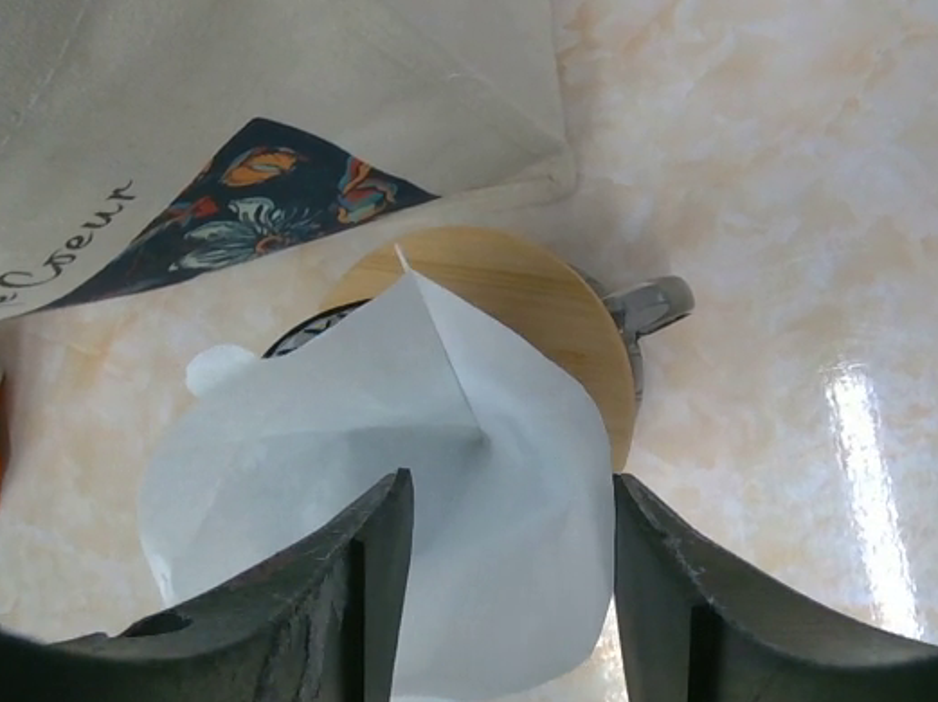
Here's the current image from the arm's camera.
Query: how far is the white coffee filter at (321, 467) off the gripper centerline, left or right, in mm?
Result: left by 45 millimetres
Query: left shift needed to align gripper with the wood-collared dripper at (546, 305)? Return a boolean.
Result: false
Query: Robot, how far forward along the gripper's axis is the white coffee filter at (321, 467) from your fingertips, in mm?
Result: around 13 millimetres
Query: How far does the hand need to go straight ahead to be even with the wood-collared dripper at (546, 305), in mm?
Result: around 87 millimetres
